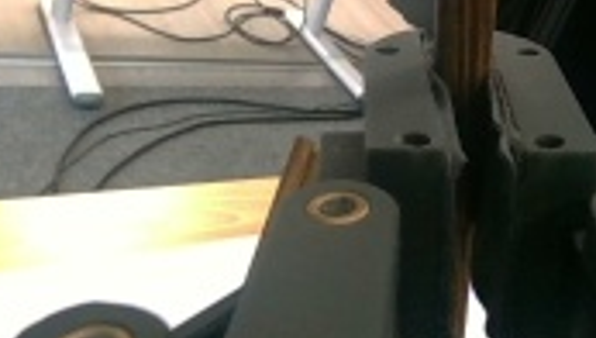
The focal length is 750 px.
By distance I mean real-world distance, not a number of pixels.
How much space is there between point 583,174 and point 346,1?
2690 mm

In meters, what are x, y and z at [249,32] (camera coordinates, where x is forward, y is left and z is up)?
(2.282, 0.140, 0.414)

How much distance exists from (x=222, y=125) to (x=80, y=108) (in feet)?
1.033

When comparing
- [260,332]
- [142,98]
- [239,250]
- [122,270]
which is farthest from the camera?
[142,98]

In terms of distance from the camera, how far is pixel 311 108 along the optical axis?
2006 mm

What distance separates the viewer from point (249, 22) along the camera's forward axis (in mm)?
2326

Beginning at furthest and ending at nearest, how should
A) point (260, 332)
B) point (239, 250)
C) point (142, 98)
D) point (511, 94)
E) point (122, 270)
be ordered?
point (142, 98), point (239, 250), point (122, 270), point (511, 94), point (260, 332)

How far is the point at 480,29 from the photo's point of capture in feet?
0.299

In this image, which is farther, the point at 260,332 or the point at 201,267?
the point at 201,267

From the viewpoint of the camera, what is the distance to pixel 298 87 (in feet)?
6.788

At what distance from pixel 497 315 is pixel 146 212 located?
18.17 inches

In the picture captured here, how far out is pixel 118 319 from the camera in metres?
0.066

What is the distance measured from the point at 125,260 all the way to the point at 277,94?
1.563 metres

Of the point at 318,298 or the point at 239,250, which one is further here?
the point at 239,250

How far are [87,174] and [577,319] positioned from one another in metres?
1.544

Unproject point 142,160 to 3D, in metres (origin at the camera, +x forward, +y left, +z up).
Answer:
(1.640, 0.320, 0.021)

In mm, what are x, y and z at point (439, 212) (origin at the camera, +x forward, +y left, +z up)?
(83, -16, -5)

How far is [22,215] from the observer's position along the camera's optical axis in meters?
0.506

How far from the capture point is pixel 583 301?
0.267 feet

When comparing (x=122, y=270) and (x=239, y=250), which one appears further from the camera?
(x=239, y=250)

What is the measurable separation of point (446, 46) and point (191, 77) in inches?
75.11

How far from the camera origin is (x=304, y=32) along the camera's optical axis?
233.2 centimetres

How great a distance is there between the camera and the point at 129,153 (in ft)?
5.387
